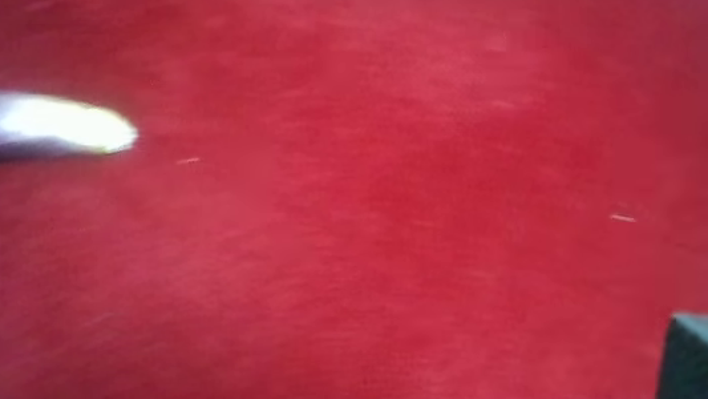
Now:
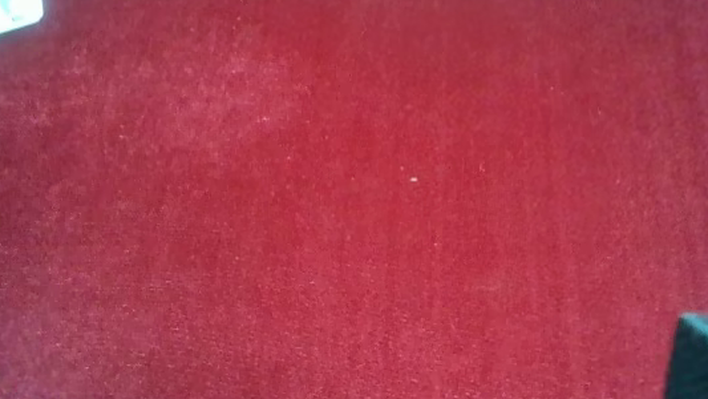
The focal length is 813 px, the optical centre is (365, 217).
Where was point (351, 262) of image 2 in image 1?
[529, 272]
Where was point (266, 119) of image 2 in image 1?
[505, 104]
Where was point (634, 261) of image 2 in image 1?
out of view
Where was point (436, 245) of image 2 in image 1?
[621, 292]
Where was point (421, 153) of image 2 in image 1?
[644, 197]
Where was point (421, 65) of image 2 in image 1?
[681, 111]
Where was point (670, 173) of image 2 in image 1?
out of view
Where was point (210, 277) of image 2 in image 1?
[393, 228]
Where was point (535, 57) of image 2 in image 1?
out of view
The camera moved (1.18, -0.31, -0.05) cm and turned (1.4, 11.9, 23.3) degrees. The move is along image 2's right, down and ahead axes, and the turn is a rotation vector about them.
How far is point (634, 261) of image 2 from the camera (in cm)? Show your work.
Match in image 1: out of view, so can't triangulate
Depth: about 40.2 cm
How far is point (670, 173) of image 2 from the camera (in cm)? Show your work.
Match in image 1: out of view, so can't triangulate
Depth: about 42.8 cm
